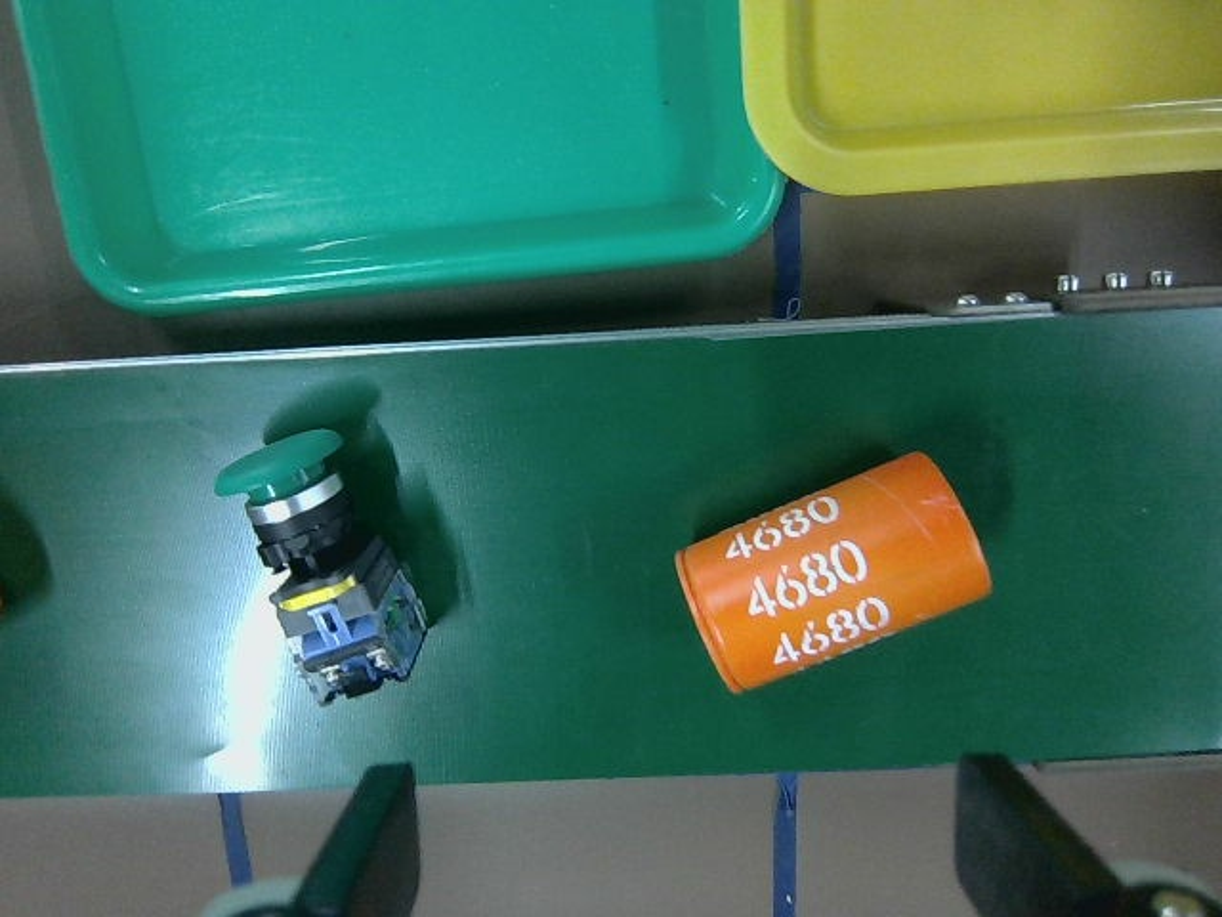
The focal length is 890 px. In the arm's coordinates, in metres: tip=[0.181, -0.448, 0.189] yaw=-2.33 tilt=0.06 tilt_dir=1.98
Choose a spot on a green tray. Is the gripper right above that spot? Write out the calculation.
Green tray: pixel (249, 153)
Where the gripper would land: (661, 570)
Gap right in the image ≈ -0.146 m
Gap up in the image ≈ 0.142 m
Image right, in the arm's axes = (cos(yaw), sin(yaw)) = (cos(-2.33), sin(-2.33)) = (-0.688, -0.725)
Image up, in the arm's axes = (-sin(yaw), cos(yaw)) = (0.725, -0.688)
Move = gap right * image right + gap up * image up = -0.146 * (-0.688, -0.725) + 0.142 * (0.725, -0.688) = (0.203, 0.008) m
Target = tip + move = (0.181, -0.448) + (0.203, 0.008) = (0.384, -0.440) m
Length of the move = sqrt(0.203^2 + 0.008^2) = 0.203 m
Lined up (within 0.02 m)? 0.203 >= 0.02, so no
